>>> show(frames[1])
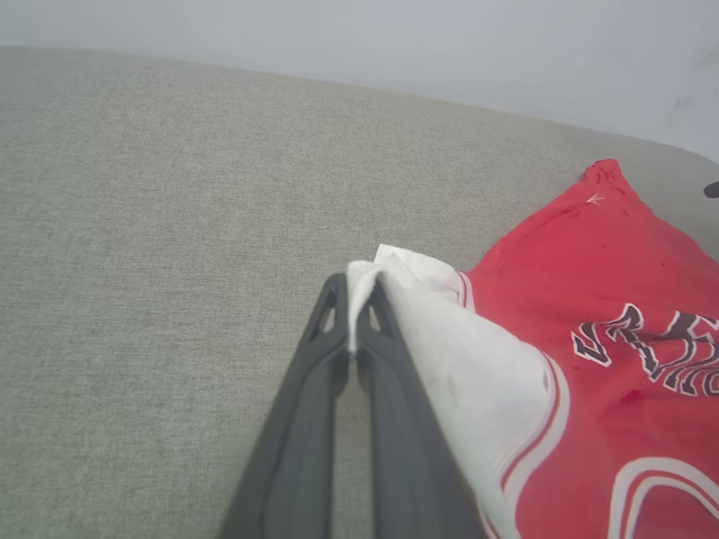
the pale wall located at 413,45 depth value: 53.1 cm
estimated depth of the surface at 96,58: 34.0 cm
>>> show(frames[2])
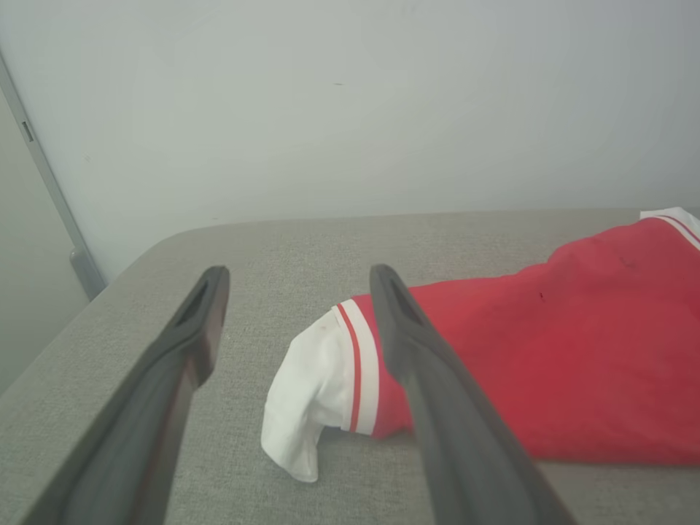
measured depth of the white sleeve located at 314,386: 19.1 cm
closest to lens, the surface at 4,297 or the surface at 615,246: the surface at 615,246
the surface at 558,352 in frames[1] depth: 22.8 cm
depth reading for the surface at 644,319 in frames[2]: 25.4 cm
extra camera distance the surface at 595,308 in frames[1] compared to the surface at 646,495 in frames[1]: 5.1 cm
